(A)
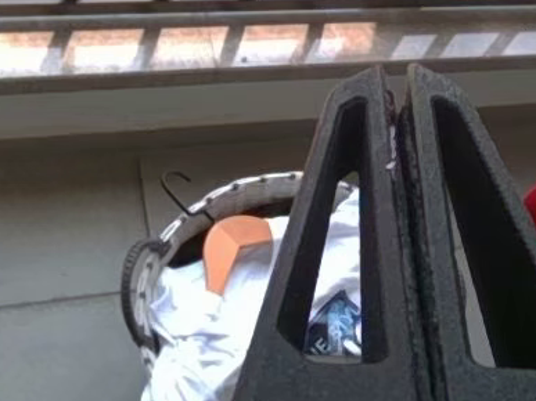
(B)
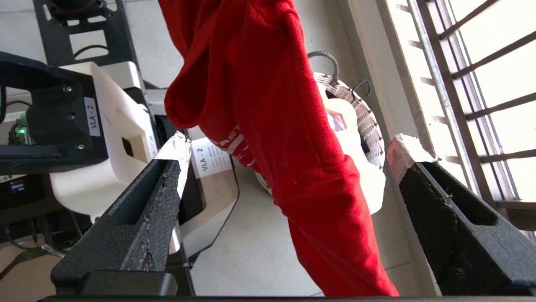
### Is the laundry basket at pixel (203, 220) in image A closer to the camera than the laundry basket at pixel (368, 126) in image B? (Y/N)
N.

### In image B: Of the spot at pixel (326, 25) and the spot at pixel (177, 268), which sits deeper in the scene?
spot at pixel (326, 25)

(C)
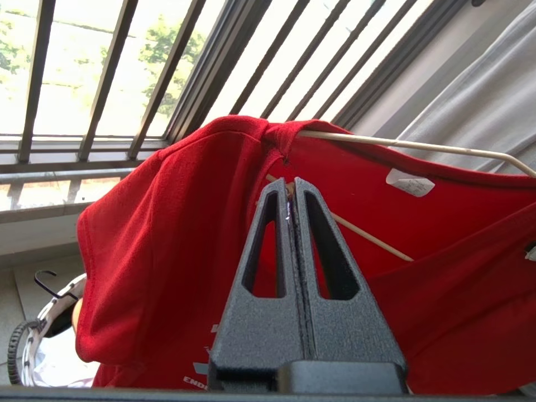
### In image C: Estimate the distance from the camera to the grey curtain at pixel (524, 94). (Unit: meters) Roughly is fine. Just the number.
0.4

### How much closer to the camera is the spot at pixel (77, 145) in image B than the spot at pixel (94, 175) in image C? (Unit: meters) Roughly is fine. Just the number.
0.7

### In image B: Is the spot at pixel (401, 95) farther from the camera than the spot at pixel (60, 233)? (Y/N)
Y.

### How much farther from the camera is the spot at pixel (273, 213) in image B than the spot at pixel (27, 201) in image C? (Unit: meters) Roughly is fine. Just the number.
0.2

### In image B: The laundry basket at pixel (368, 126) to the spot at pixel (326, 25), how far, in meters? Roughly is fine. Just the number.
0.6

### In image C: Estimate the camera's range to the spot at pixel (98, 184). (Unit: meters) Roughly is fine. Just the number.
0.9

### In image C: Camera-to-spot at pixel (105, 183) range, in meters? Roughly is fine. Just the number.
0.9

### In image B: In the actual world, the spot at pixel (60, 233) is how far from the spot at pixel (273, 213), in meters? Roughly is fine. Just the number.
0.6

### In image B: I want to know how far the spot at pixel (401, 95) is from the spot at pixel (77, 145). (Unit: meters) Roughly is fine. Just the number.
0.9

